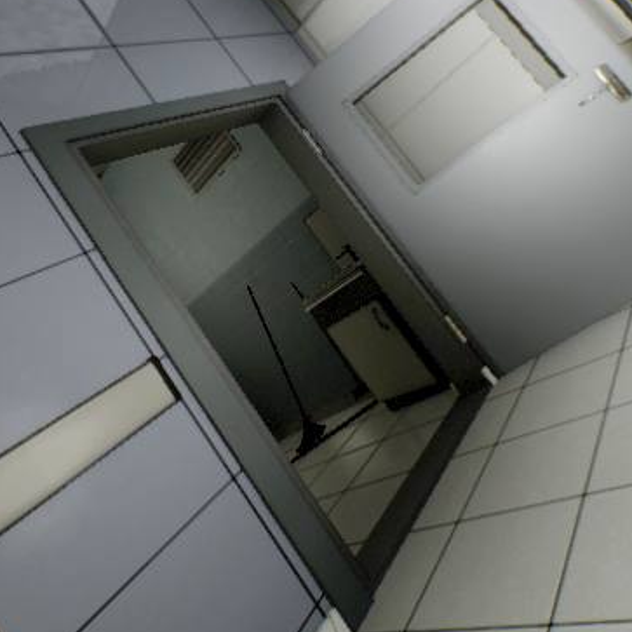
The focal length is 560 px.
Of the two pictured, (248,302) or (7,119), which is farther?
(248,302)

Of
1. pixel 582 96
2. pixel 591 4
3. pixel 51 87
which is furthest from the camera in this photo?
pixel 591 4

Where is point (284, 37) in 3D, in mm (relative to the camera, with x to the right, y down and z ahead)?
(-220, -1982, 3709)

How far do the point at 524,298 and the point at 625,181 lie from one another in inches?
30.0

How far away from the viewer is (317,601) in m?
2.09

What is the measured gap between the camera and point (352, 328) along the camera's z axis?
12.8 feet

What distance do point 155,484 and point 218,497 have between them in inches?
9.3

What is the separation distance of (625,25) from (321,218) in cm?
340

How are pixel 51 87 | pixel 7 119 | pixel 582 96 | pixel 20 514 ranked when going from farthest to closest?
pixel 582 96
pixel 51 87
pixel 7 119
pixel 20 514

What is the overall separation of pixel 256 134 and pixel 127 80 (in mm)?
1927

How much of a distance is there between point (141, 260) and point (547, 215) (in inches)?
84.2

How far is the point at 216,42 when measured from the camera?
3.15m

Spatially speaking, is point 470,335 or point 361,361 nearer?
point 470,335

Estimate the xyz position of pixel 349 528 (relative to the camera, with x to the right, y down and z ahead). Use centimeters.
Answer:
(13, 98, 288)

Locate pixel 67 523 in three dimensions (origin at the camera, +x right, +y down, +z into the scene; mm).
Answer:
(-724, 587, 1639)

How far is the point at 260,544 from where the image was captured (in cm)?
203

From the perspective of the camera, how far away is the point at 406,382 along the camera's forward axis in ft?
12.6

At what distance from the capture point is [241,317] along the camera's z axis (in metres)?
5.37

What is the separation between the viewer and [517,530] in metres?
2.05

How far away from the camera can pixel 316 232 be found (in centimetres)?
446

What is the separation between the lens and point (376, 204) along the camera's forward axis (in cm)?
323

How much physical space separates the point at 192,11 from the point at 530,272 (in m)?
2.49
